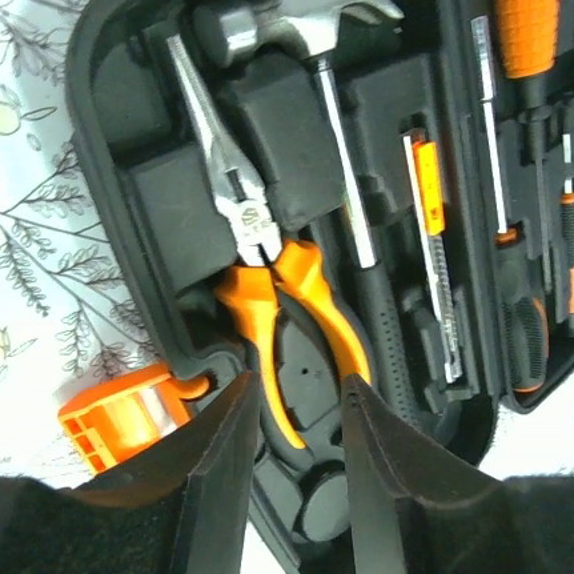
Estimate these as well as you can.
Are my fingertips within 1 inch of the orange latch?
No
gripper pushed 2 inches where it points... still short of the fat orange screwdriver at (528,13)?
Yes
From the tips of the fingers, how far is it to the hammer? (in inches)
About 4.3 inches
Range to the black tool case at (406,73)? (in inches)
About 7.3 inches
